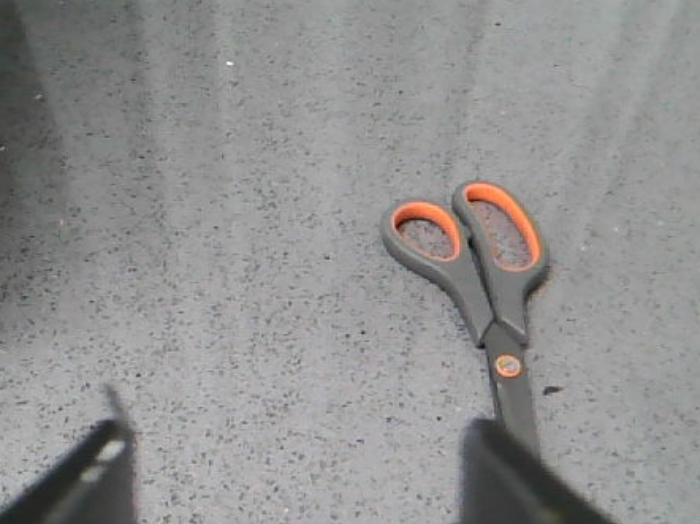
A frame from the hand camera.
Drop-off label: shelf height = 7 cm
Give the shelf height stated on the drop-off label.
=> 7 cm
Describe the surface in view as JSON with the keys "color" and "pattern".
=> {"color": "grey", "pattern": "speckled"}
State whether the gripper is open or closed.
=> The gripper is open.
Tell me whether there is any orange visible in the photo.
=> Yes, there is.
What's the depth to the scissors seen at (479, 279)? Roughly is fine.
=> Estimated at 37 centimetres.
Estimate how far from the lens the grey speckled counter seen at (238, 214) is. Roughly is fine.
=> It's about 40 centimetres away.
